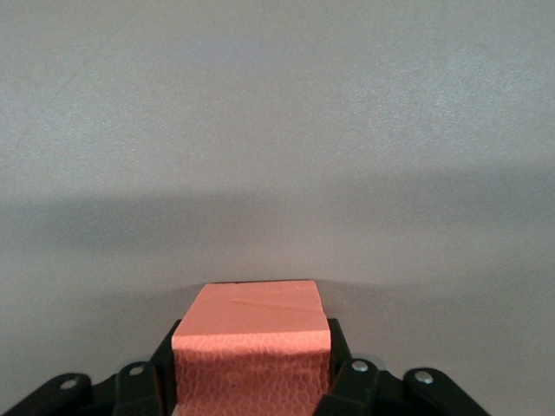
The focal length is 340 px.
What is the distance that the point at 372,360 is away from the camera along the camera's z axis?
0.615 feet

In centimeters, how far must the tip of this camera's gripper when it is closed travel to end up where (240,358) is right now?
4.5

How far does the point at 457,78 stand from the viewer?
16.5 centimetres

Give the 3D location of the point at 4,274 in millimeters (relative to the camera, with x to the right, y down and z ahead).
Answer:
(-152, 36, 184)

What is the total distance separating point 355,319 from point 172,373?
102 mm

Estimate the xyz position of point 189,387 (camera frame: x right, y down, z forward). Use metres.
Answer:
(-0.033, 0.064, 0.120)

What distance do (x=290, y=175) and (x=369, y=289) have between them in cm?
7.6

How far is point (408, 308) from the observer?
7.21 inches

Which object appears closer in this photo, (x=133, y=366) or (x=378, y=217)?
(x=133, y=366)

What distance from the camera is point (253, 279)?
0.18 metres

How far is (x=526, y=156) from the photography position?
17.0cm

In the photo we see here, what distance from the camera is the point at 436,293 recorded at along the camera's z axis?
18.1 centimetres

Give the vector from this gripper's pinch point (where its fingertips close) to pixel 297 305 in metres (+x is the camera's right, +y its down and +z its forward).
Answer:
(0.019, -0.018, -0.018)

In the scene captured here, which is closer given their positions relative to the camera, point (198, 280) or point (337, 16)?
point (337, 16)

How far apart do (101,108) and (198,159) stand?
0.06m

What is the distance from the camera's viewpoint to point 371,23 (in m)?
0.16

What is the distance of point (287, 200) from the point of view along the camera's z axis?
0.18 metres

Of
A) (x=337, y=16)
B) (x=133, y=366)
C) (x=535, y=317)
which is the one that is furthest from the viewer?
(x=535, y=317)

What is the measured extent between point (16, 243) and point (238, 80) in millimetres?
149

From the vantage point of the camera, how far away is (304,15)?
16.2 cm

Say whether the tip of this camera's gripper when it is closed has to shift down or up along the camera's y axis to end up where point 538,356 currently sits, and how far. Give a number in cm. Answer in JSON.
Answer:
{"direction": "down", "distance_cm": 2.2}

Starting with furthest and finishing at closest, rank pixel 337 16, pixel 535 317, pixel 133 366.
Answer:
pixel 535 317
pixel 337 16
pixel 133 366

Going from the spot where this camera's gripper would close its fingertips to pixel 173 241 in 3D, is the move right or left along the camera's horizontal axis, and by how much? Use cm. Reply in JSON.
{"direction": "left", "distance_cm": 4.6}

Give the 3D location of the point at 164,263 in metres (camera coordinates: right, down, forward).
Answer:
(-0.062, 0.030, 0.181)

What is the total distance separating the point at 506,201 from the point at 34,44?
253 millimetres

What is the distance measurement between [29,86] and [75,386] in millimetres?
149
